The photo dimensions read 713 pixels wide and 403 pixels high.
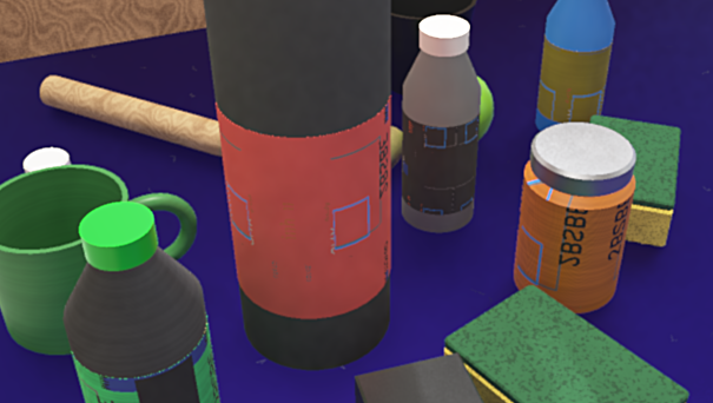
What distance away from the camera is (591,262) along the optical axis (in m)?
0.510

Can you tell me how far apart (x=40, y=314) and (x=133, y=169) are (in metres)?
0.191

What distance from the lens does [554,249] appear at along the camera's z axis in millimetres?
509

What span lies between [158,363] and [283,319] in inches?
4.36

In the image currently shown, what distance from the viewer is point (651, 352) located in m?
0.514

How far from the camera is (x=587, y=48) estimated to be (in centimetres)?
64.7

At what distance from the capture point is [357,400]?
0.439m

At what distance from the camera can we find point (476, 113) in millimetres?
565

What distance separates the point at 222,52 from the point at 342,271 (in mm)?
133

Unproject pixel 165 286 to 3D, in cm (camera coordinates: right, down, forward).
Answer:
(-8.1, 3.6, 38.8)

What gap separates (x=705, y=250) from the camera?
586 millimetres

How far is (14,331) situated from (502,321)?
27.9cm

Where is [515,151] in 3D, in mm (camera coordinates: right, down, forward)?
(122, -38, 685)

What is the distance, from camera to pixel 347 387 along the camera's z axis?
0.500m

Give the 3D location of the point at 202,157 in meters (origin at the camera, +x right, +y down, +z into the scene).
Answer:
(-0.117, -0.034, 0.687)

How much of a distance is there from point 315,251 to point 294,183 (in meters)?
0.044

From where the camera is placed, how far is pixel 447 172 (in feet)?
1.896
